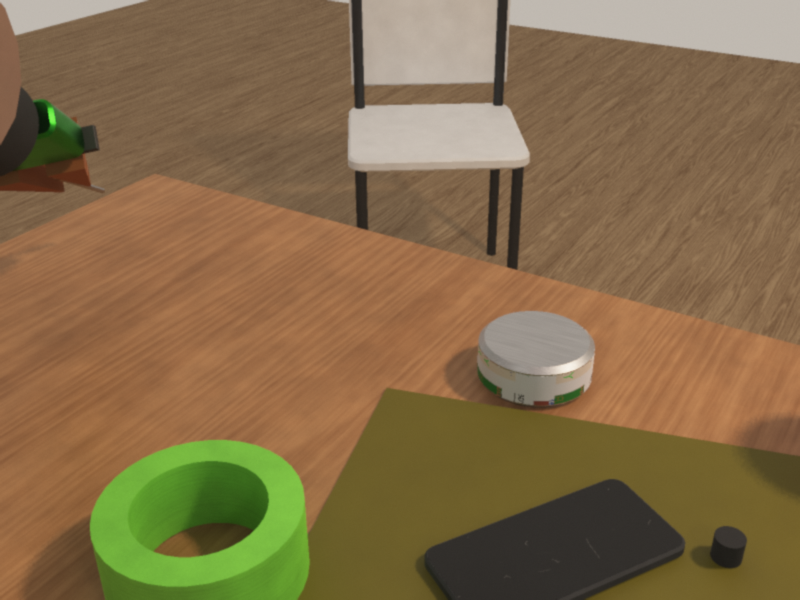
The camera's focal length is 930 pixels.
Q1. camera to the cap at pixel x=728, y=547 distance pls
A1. Approximately 523 millimeters

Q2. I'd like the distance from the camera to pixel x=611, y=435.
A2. Approximately 636 millimeters

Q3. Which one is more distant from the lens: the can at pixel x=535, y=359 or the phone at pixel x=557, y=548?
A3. The can

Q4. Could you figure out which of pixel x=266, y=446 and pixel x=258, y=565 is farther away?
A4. Pixel x=266, y=446

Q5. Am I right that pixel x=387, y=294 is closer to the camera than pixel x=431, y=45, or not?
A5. Yes

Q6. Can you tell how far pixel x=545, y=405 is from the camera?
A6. Approximately 661 millimeters

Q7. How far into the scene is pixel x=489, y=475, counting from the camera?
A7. Approximately 601 millimeters

